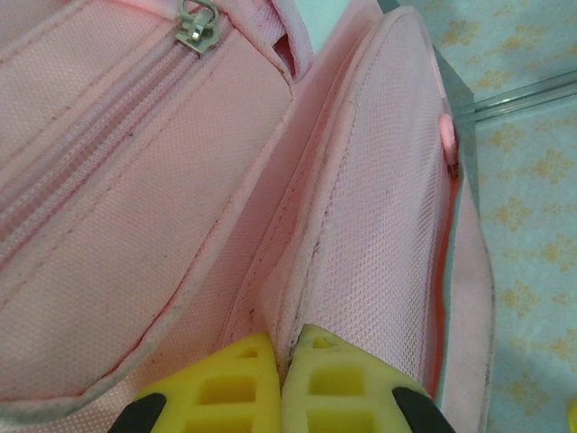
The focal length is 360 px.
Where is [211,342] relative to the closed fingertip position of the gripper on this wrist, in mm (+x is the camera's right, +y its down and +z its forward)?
(-23, 2, 11)

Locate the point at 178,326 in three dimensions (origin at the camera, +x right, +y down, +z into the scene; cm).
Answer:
(-2.9, 3.0, 9.7)

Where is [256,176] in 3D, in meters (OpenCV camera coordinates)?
(-0.009, -0.014, 0.120)

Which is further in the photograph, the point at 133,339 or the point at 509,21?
the point at 509,21

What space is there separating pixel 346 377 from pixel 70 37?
10.0cm

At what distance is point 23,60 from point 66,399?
0.243 ft

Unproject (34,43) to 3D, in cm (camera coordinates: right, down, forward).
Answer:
(-5.7, -4.0, 8.0)

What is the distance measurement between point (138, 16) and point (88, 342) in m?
0.085

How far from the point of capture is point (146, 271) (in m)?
0.089

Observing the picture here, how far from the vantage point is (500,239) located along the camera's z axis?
2.011ft

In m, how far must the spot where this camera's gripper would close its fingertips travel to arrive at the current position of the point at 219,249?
0.034

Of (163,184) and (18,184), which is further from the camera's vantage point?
(163,184)

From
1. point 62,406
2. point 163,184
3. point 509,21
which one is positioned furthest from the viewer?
point 509,21

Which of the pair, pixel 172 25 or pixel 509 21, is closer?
pixel 172 25

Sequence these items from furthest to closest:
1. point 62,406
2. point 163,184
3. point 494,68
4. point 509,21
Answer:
point 494,68, point 509,21, point 163,184, point 62,406

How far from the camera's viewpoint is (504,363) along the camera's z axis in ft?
1.873

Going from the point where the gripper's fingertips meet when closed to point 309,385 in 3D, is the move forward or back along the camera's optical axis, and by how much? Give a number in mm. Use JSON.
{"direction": "back", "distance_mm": 25}

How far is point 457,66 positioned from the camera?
572 millimetres

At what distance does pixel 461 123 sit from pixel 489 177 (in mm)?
143

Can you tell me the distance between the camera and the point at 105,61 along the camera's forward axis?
0.089 m

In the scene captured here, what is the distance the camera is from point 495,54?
0.542 meters

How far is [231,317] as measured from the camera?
0.111 meters

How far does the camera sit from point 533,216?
1.920 feet

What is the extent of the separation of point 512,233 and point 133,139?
67.0 centimetres

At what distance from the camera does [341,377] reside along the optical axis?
0.234 ft

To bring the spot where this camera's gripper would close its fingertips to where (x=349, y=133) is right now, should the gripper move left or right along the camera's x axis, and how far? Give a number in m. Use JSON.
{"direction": "right", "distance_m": 0.021}

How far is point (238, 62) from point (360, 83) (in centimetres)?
4.8
